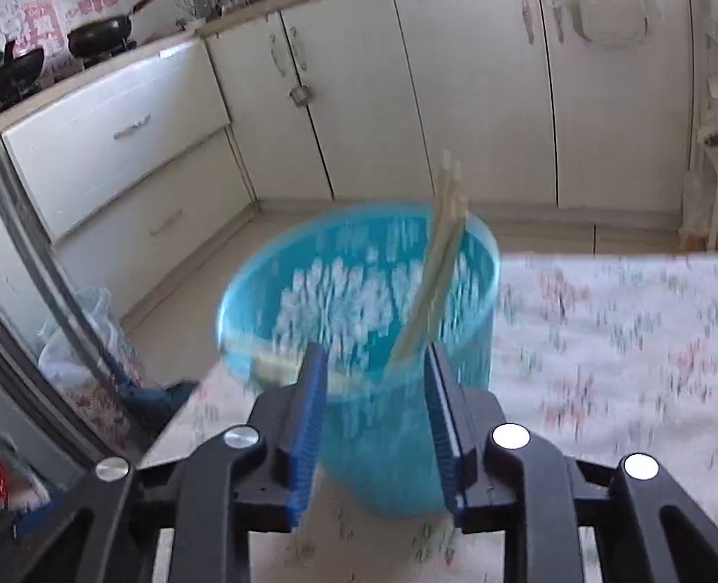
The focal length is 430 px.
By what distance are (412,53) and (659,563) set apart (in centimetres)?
115.1

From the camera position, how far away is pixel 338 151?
131.2 centimetres

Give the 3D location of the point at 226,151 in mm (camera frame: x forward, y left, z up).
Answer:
(1452, 485, 499)

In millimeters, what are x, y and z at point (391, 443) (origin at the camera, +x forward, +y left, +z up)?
(179, -13, -66)

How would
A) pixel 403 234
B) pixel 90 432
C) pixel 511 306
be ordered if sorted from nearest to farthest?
pixel 403 234, pixel 511 306, pixel 90 432

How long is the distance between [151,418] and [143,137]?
0.84 m

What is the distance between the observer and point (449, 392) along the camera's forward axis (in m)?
0.10

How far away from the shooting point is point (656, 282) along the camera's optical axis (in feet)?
1.08

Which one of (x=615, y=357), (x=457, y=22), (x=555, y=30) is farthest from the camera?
(x=457, y=22)

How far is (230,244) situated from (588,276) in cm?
138.9

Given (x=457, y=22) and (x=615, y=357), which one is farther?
(x=457, y=22)

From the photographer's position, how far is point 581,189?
101.6cm

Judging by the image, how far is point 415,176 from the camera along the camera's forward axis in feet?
4.09

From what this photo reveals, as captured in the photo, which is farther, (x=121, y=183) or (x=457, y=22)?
(x=121, y=183)

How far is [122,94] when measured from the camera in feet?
3.31

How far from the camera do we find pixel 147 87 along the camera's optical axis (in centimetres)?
107.8

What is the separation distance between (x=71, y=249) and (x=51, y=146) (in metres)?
0.29

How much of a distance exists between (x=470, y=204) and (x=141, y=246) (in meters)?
1.01

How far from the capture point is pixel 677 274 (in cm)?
32.7

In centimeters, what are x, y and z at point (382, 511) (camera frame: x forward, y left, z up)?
(24.9, -1.4, -14.1)

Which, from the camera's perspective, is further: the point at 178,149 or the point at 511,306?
the point at 178,149

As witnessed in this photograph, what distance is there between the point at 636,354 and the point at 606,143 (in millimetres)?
837

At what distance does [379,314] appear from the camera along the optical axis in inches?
10.60
